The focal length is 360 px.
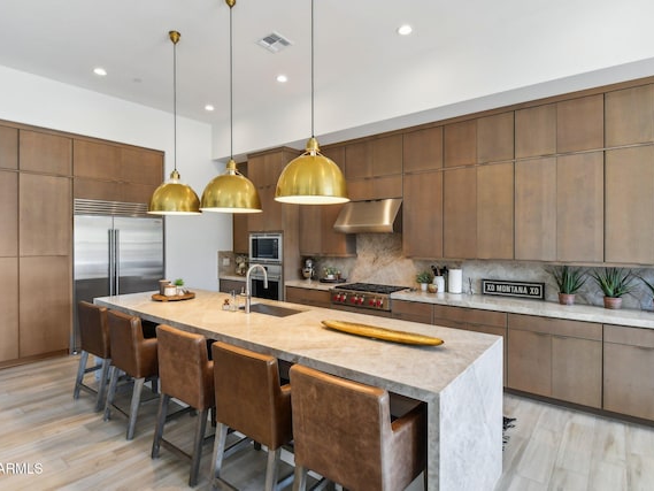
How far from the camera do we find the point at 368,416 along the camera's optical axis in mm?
1393

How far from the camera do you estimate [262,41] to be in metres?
3.39

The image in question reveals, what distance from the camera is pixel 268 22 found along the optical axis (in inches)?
123

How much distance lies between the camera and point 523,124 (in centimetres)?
348

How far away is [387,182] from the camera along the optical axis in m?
4.44

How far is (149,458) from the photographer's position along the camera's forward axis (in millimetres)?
2465

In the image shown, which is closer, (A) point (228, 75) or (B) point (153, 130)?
(A) point (228, 75)

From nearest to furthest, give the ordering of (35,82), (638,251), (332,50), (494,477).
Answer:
1. (494,477)
2. (638,251)
3. (332,50)
4. (35,82)

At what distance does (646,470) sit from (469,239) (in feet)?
7.25

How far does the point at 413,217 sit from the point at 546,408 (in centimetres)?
225

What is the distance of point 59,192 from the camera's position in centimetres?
448

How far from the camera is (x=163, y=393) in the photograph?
245 centimetres

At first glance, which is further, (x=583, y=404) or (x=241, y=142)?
(x=241, y=142)

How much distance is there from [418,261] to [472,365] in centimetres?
287

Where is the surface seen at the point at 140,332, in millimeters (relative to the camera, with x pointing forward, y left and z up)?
(2657, 1363, -639)

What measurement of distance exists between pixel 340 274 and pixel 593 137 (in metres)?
3.28

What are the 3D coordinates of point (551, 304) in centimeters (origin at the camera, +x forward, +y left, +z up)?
(345, -214, -56)

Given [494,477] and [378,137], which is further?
[378,137]

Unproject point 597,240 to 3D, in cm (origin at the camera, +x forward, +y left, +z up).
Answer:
(315, -235, 4)

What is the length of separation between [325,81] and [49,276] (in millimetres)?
4083

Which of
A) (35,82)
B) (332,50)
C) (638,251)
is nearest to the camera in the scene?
(638,251)

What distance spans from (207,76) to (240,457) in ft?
12.7

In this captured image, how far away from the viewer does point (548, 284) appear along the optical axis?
365 centimetres
